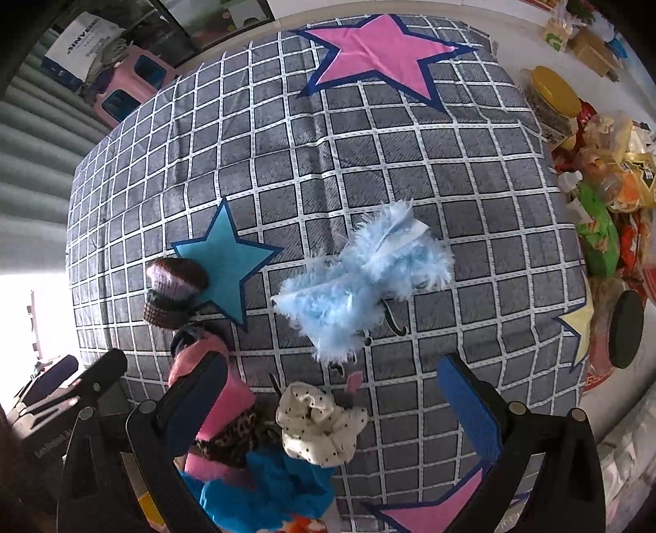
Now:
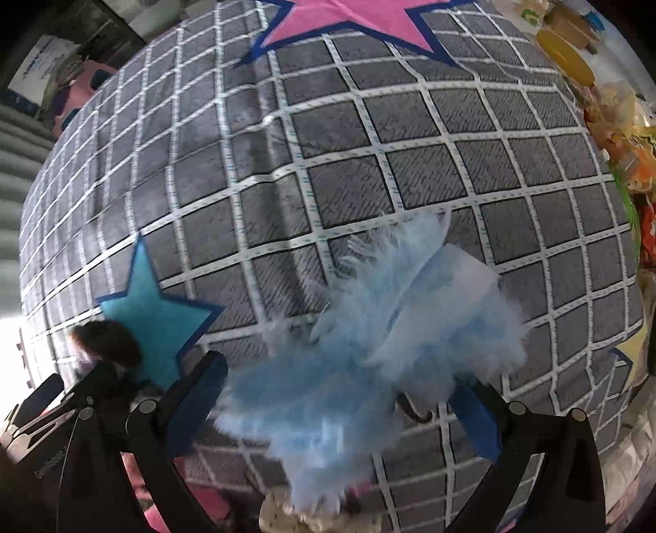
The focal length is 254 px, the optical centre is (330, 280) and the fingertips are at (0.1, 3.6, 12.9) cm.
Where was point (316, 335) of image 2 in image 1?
[340, 257]
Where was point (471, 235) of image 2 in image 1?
[434, 219]
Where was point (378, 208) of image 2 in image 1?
[380, 200]
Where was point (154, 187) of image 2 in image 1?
[238, 171]
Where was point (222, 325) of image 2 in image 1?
[280, 259]
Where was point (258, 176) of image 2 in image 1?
[313, 175]
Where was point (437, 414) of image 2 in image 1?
[409, 330]
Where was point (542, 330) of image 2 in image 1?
[485, 286]
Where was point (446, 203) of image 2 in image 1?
[420, 200]
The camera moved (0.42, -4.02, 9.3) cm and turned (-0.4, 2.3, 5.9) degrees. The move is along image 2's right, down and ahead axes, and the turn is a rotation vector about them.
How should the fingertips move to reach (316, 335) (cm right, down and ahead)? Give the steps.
Match in image 1: (340, 257)
Lens distortion: small
Corrected for the turn = (340, 257) rotated by (0.4, -2.3, -5.9) degrees = (327, 255)
Parallax in y = 255 - 335 = -80 px
Pixels from centre = 255 - 280 = -25 px
Depth = (focal length * move down - pixels from centre * move ahead) / parallax = (254 * (-4.02) - (-25) * 9.3) / (-80) = (-1021.08 - (-232.5)) / (-80) = -788.58 / (-80) = 9.9 cm
Right of the camera = (x - centre x) * depth / focal length = (316 - 330) * 9.9 / 254 = -0.5 cm
Down from the camera = (y - centre y) * depth / focal length = (335 - 280) * 9.9 / 254 = 2.1 cm
Offset = (right, down, depth) - fingertips = (-0.5, 2.1, 9.9) - (0.1, 3.6, 12.9) = (-0.6, -1.5, -3.0) cm
Between the fingers? no
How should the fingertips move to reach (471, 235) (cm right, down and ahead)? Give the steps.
Match in image 1: (434, 219)
Lens distortion: too large to triangulate
Estimated depth ~ 11.5 cm
Right of the camera ~ 7.3 cm
Down from the camera ~ -2.3 cm
Offset = (right, down, depth) - fingertips = (7.3, -2.3, 11.5) - (0.1, 3.6, 12.9) = (7.2, -5.9, -1.4) cm
Between the fingers? no
